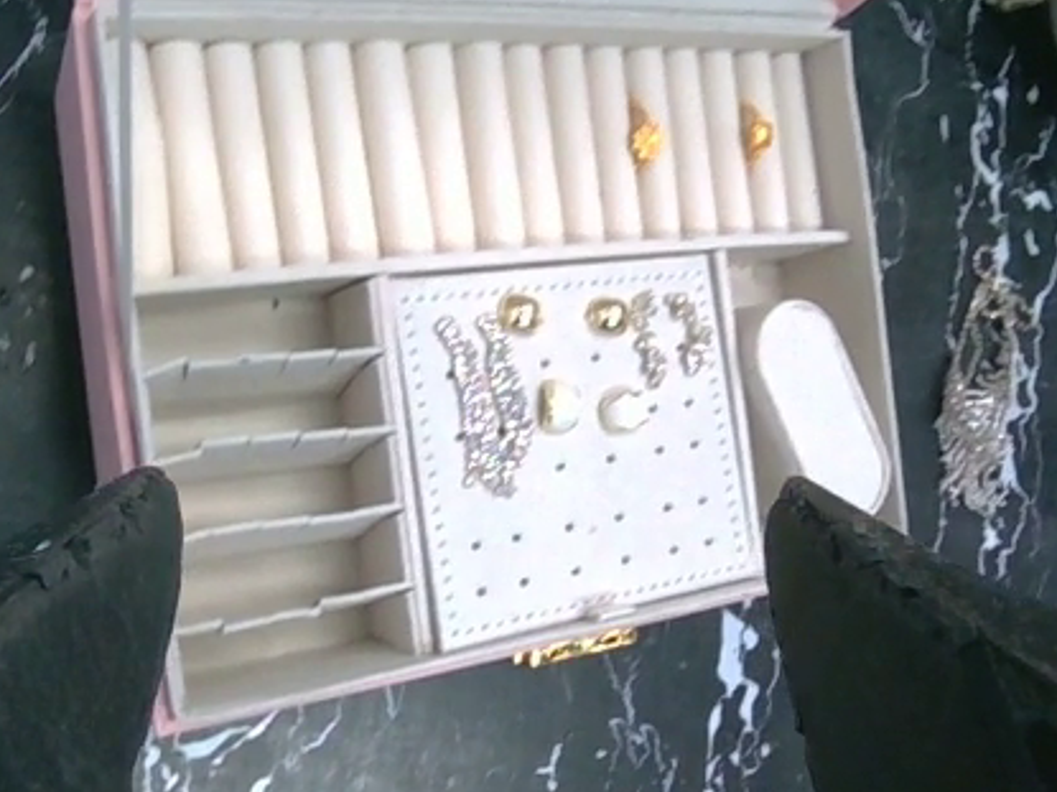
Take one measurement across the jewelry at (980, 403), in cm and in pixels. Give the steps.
Physical span ≈ 10.4 cm
Edge pixels: (966, 508), (998, 274)
Apparent span = √((998 − 966)² + (508 − 274)²) = 236 px
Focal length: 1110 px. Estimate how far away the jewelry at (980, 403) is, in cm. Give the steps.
Depth = focal length × physical span / apparent span = 1110 × 10.4 / 236 = 48.9 cm
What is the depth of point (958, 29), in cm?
47.7
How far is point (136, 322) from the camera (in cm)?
24.5
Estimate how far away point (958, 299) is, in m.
0.470
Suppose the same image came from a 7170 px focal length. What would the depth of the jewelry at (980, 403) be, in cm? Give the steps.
Depth = focal length × physical span / apparent span = 7170 × 10.4 / 236 = 316.0 cm
